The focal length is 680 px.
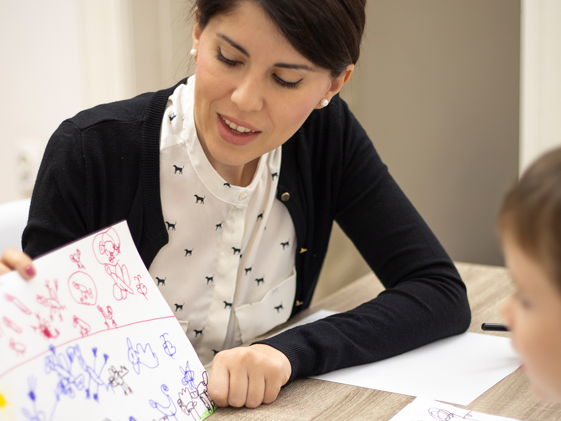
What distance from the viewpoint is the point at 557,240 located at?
44cm

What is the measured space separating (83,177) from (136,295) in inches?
11.1

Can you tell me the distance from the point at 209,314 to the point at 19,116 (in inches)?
48.0

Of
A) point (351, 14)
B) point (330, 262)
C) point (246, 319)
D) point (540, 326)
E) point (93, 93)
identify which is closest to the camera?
point (540, 326)

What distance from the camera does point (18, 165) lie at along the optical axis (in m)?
2.03

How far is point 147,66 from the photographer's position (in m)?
1.94

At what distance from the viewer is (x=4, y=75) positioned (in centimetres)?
199

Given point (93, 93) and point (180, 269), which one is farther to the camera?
point (93, 93)

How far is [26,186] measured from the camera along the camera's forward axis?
2022 millimetres

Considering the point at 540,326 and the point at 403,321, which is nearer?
the point at 540,326

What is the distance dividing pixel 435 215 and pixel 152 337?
6.42ft

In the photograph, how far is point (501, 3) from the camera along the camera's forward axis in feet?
7.33

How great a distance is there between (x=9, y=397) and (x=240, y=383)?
0.26 meters

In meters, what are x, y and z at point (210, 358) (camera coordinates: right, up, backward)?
(-0.11, -0.24, -1.11)

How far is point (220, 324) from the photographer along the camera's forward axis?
1077 mm

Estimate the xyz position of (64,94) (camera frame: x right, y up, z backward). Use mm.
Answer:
(-616, 331, -1933)

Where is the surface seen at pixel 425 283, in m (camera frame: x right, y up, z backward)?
(0.23, -0.11, -1.06)

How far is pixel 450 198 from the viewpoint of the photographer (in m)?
2.51

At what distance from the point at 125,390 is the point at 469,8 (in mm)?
1973

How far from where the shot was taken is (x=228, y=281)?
1074mm

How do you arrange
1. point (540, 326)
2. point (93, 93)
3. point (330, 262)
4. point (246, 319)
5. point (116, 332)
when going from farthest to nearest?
point (330, 262) → point (93, 93) → point (246, 319) → point (116, 332) → point (540, 326)

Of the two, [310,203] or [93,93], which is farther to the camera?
[93,93]

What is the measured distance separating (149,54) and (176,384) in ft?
4.52
